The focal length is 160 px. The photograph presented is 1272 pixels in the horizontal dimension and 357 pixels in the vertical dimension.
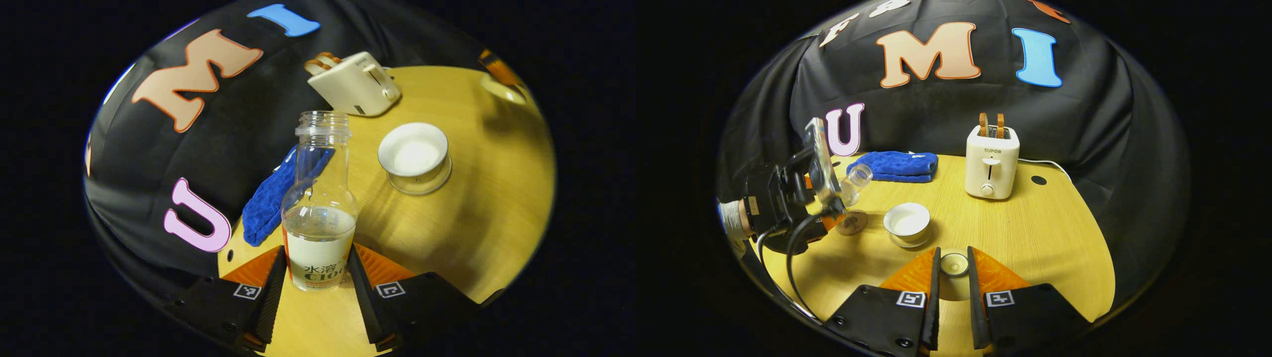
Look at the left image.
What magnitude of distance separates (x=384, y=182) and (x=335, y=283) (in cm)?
16.2

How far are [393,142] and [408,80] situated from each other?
38.7 centimetres

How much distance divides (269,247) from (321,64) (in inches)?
18.66

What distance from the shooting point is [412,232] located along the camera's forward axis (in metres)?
0.145

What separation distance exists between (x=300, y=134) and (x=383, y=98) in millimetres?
284

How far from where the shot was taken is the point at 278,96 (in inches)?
15.98

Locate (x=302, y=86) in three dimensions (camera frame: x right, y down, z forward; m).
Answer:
(-0.049, -0.343, 0.417)

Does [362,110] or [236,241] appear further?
[236,241]

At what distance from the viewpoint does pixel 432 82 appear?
264 mm

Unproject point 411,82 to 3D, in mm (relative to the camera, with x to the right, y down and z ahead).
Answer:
(279, -330, 319)

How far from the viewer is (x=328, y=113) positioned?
3.59 inches

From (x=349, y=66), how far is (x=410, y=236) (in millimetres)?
323

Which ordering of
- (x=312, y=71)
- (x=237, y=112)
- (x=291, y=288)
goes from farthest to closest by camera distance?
1. (x=237, y=112)
2. (x=312, y=71)
3. (x=291, y=288)

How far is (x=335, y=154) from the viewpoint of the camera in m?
0.097

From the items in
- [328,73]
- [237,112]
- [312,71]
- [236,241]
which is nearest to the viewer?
[328,73]

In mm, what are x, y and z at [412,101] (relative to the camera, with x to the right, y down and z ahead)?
(220, -210, 277)

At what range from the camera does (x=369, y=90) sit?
256 mm

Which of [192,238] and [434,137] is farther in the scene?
[192,238]

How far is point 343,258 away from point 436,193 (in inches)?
5.30

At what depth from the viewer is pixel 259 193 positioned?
0.412 metres

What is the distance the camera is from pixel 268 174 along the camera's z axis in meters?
0.511

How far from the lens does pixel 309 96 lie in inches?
17.54

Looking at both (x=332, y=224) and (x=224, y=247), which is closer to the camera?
(x=332, y=224)
